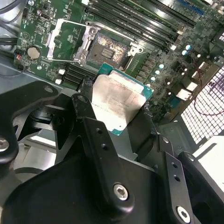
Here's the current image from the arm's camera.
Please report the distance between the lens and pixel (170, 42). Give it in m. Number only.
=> 0.294
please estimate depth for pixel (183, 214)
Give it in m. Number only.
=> 0.067
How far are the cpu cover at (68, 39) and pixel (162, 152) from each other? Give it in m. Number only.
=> 0.257
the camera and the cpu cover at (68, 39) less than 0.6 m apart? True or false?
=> true
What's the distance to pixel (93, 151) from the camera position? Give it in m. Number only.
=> 0.073
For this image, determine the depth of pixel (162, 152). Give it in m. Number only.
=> 0.103
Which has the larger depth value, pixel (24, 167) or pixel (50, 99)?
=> pixel (24, 167)
